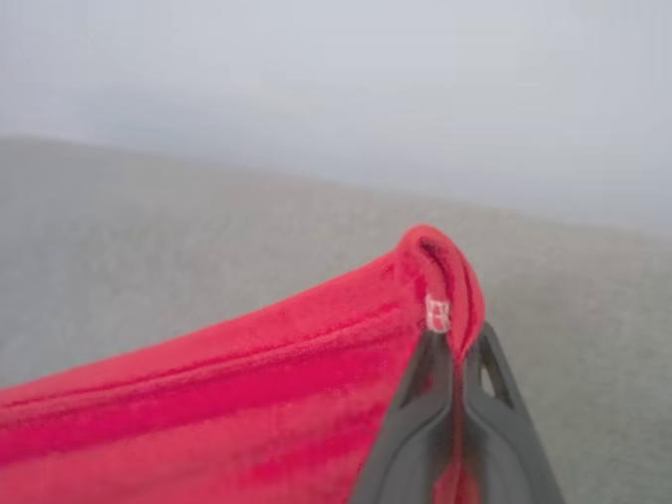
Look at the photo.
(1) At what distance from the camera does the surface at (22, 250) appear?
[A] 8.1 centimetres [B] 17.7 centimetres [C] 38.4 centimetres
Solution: C
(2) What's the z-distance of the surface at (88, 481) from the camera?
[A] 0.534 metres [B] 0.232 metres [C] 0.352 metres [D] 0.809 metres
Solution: B
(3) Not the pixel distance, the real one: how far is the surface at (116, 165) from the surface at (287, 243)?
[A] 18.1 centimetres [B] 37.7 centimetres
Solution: A
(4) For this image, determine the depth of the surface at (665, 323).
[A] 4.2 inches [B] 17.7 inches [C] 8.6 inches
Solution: C
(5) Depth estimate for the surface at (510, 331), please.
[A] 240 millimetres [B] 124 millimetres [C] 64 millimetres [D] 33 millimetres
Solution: A
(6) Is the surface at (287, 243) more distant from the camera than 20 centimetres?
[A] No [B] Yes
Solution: B
